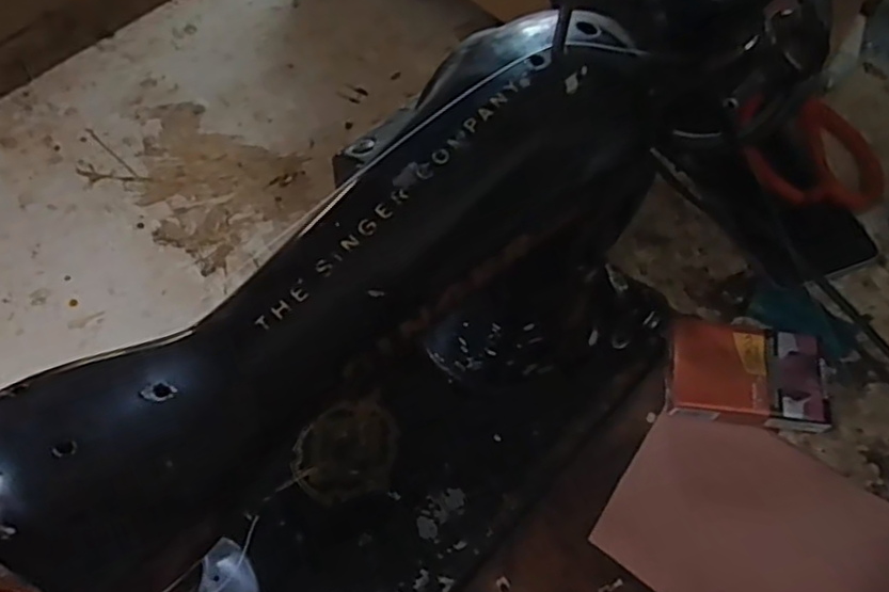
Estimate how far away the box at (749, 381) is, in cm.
37.9
